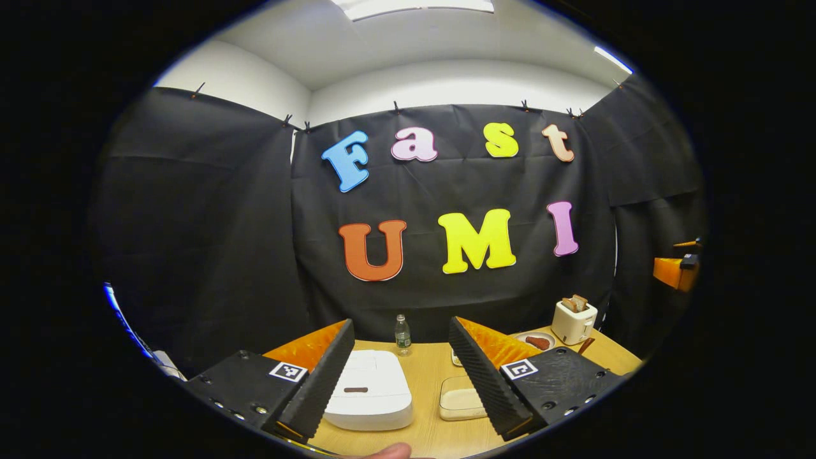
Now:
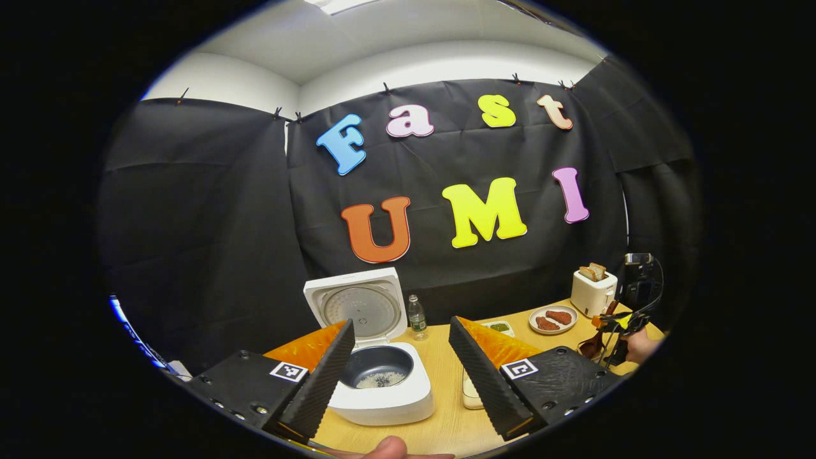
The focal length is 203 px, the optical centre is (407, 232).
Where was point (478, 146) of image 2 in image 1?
[478, 176]
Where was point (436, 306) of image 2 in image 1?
[421, 326]
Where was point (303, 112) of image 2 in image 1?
[312, 122]
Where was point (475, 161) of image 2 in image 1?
[474, 191]
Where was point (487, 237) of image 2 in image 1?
[477, 265]
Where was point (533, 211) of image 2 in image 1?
[524, 244]
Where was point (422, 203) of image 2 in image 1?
[418, 228]
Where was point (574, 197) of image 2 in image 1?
[566, 231]
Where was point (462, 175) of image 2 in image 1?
[459, 204]
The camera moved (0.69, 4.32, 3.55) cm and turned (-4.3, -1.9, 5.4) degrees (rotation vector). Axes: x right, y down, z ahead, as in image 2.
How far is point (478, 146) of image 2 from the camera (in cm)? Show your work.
Match in image 1: (478, 176)
Lens distortion: too large to triangulate
Depth by eye ≈ 76.4 cm
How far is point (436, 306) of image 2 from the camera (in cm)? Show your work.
Match in image 1: (421, 326)
Lens distortion: too large to triangulate
Depth by eye ≈ 78.9 cm
